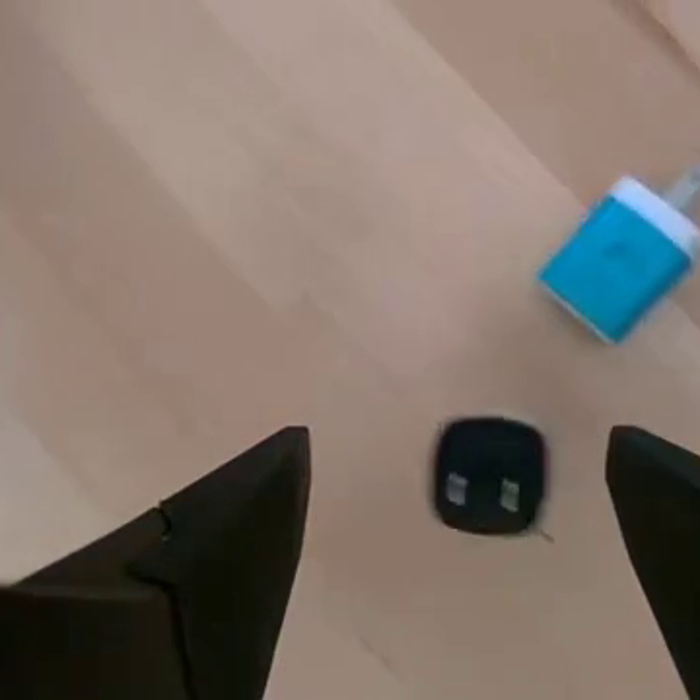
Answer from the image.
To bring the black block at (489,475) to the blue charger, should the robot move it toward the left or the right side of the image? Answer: Right.
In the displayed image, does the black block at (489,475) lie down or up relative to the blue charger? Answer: Down.
